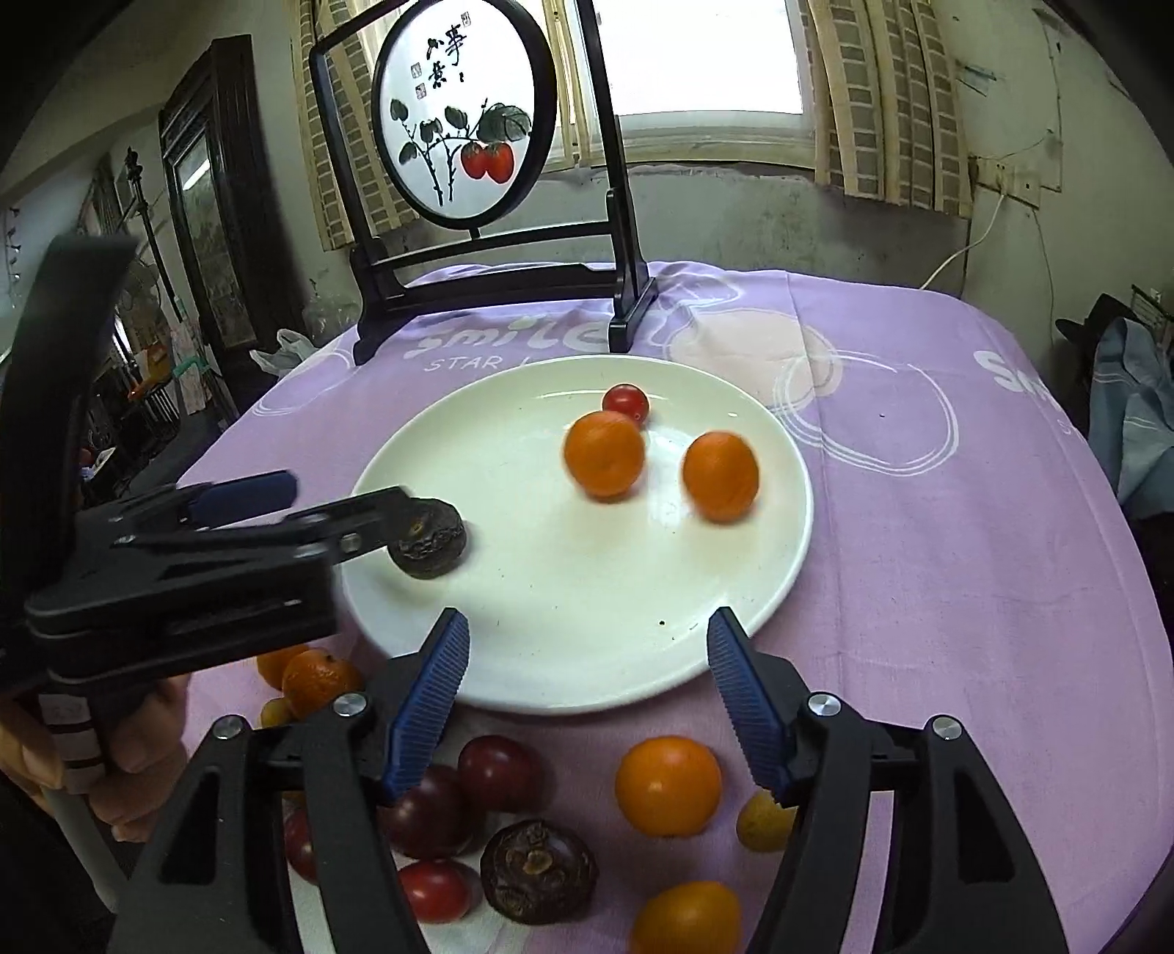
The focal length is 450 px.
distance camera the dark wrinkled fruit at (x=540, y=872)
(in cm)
I'd say 11.3 cm.
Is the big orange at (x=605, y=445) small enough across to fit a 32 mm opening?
No
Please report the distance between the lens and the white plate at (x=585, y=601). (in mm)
It's about 211 mm away.
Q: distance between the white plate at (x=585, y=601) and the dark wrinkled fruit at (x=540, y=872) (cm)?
12.5 cm or so.
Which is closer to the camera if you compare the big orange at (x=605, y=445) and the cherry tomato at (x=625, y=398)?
That would be the big orange.
